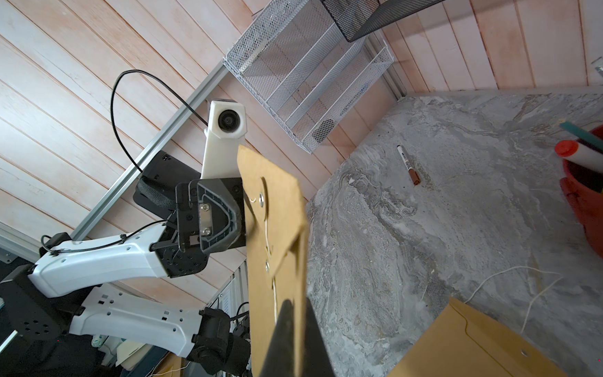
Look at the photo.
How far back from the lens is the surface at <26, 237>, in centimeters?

Around 59.3 cm.

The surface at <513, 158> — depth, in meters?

Around 0.386 m.

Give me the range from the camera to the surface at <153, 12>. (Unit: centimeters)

Around 53.4 cm.

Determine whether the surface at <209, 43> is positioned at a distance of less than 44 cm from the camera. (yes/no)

No.

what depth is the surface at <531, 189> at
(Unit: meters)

Around 0.342 m.

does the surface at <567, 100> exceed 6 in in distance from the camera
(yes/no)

Yes.

